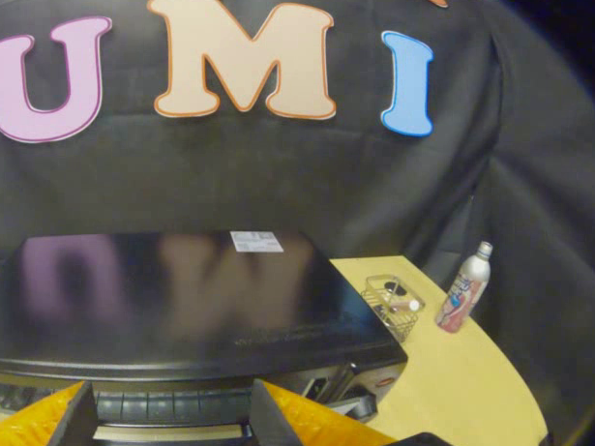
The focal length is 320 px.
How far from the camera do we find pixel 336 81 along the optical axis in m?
0.58

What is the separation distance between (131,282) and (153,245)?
6.7 centimetres

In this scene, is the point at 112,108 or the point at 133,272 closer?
the point at 133,272

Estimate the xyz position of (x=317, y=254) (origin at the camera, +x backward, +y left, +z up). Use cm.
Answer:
(-30.6, -2.0, -3.4)

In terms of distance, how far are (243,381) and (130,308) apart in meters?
0.10

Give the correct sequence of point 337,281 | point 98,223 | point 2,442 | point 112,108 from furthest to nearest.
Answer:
point 98,223 > point 112,108 > point 337,281 > point 2,442

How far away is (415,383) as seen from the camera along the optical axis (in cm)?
38.9

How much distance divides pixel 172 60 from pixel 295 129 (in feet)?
0.87

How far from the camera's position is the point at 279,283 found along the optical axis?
24.6 cm

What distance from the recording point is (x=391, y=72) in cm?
61.4

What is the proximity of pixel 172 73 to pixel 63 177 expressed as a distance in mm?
301

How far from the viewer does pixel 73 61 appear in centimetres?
38.7

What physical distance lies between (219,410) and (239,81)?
0.57m

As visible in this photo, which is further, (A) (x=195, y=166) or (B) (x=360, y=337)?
(A) (x=195, y=166)

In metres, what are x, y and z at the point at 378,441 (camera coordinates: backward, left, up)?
(-0.082, -0.037, -0.079)

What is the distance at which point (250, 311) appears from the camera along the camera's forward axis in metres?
0.21

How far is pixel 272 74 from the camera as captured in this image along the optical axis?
52.8 centimetres

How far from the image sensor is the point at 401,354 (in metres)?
0.20

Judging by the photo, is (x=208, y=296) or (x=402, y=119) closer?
(x=208, y=296)

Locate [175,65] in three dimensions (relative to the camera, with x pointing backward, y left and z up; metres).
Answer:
(-0.460, 0.175, 0.323)

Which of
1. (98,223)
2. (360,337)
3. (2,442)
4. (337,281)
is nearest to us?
(2,442)

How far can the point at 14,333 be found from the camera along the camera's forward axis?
0.417 ft

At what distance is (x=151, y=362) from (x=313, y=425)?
10.3 centimetres
